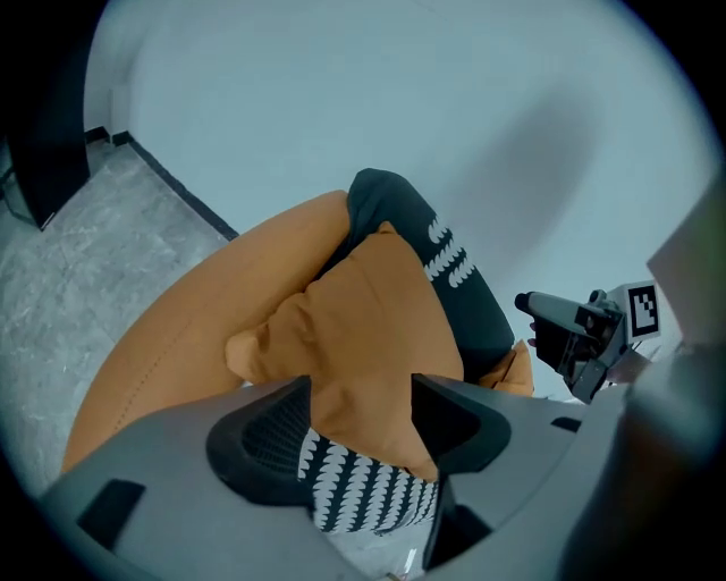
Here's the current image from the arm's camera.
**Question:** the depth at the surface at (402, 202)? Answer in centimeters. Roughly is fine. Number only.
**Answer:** 36

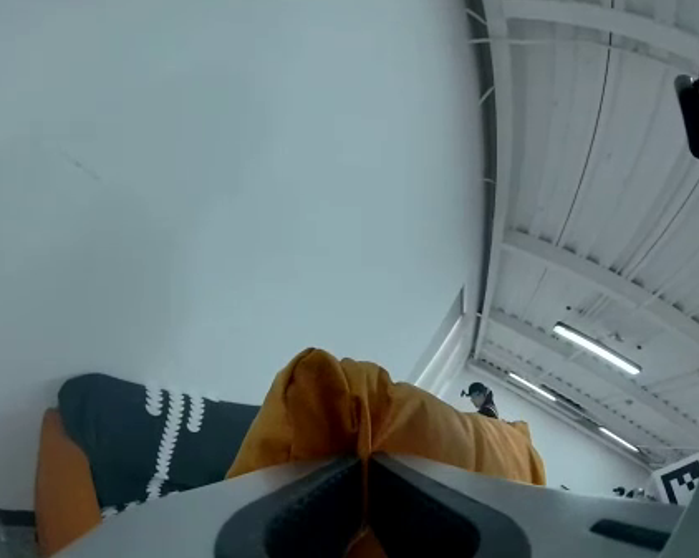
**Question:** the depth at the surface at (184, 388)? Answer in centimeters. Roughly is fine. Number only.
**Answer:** 59

